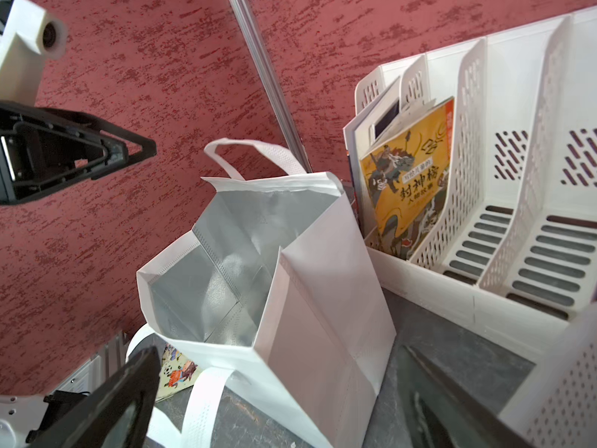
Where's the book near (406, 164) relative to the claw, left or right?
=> right
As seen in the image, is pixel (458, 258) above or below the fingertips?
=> above
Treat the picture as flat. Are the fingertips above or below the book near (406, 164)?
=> below
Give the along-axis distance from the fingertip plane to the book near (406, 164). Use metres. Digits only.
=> 0.293
